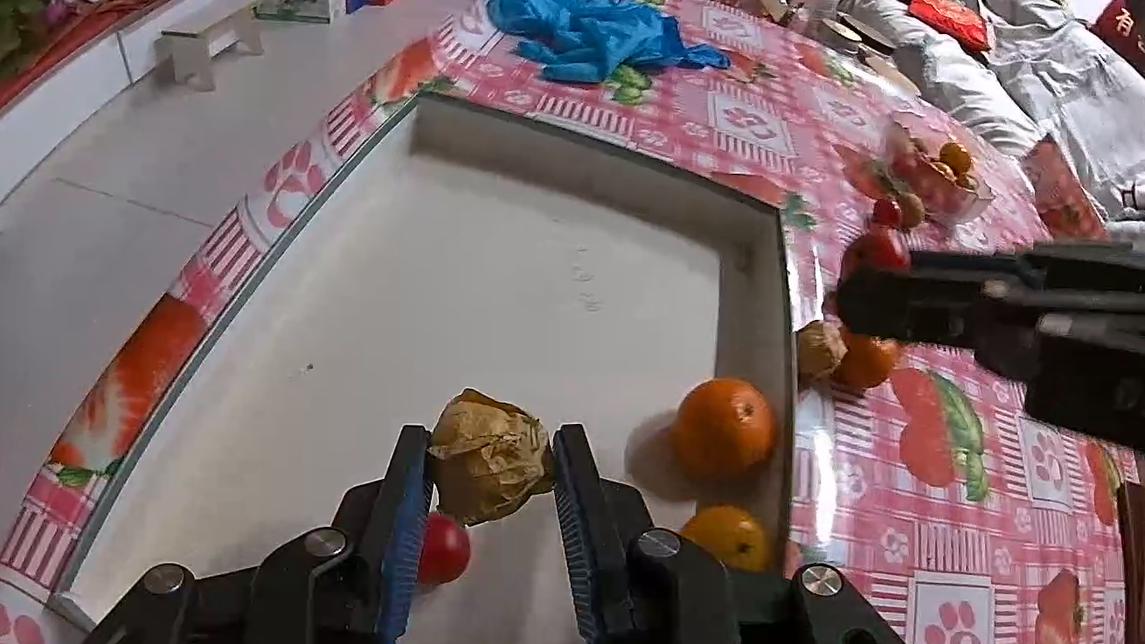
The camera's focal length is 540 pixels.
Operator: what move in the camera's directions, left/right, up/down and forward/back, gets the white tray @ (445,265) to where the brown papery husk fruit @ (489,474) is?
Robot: Right: 2.1 centimeters; down: 5.1 centimeters; back: 14.5 centimeters
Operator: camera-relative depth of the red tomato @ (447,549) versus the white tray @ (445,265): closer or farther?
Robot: Closer
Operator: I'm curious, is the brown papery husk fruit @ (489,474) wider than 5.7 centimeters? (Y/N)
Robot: N
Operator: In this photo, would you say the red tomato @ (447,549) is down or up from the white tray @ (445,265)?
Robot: Down
